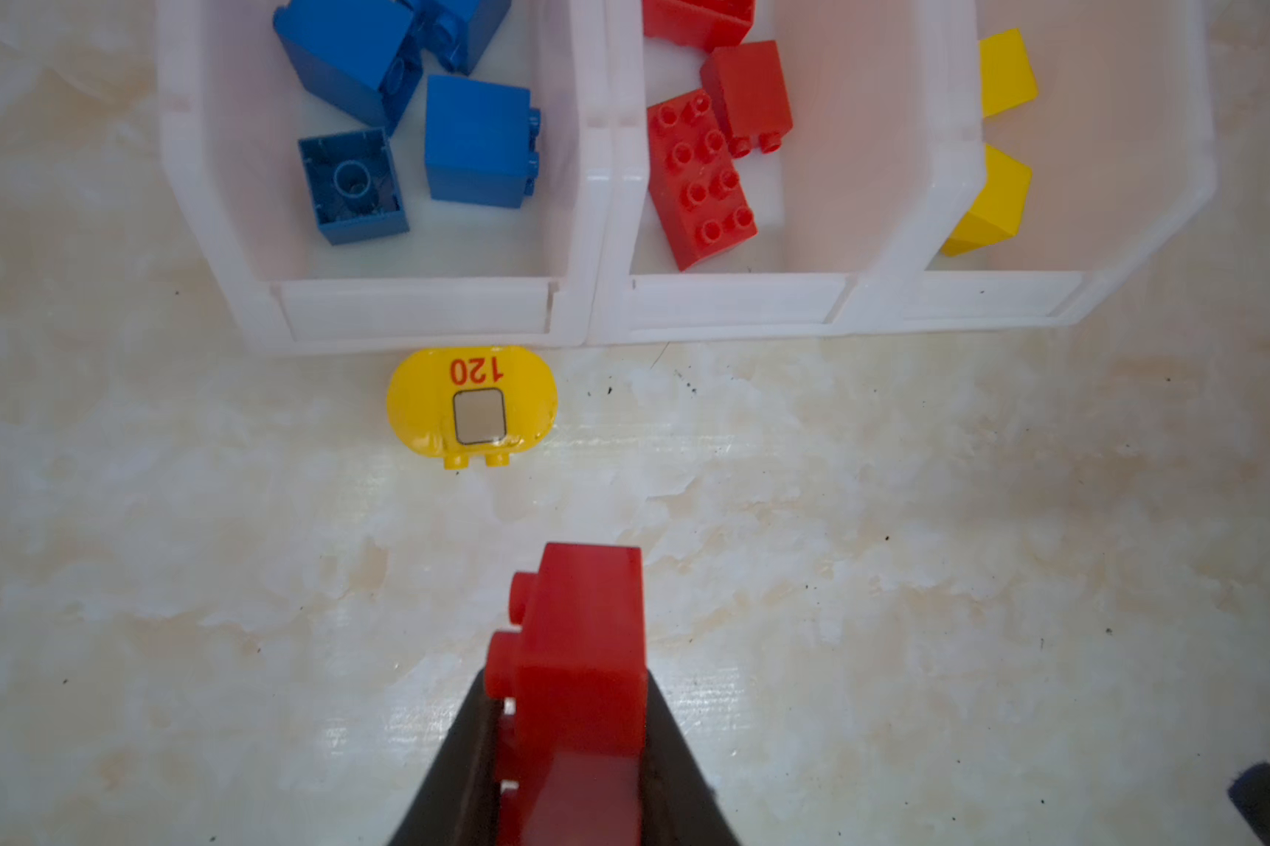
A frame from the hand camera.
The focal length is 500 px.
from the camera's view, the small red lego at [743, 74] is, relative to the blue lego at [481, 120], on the right.
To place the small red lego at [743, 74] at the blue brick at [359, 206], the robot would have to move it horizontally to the left in the image.
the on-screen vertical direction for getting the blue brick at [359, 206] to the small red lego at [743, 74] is up
